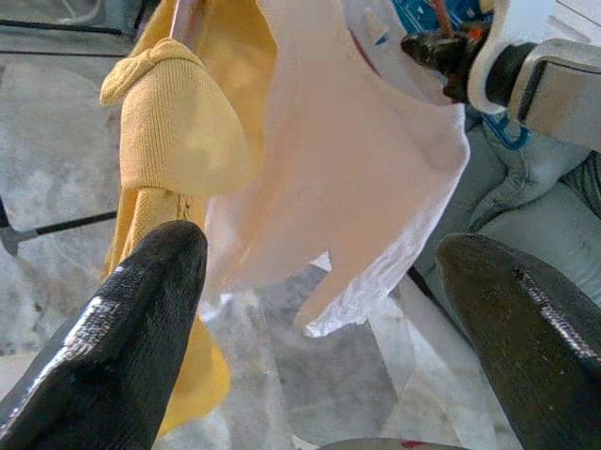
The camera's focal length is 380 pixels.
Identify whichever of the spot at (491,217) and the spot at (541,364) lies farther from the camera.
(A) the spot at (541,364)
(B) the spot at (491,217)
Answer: B
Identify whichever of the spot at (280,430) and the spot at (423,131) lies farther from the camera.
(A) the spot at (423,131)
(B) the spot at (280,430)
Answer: B
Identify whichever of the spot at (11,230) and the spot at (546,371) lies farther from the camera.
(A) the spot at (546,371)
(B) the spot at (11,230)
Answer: B
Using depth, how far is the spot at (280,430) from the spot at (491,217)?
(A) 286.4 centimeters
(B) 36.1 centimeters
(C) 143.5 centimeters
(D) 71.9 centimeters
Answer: D
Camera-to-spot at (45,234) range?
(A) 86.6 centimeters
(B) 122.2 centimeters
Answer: A
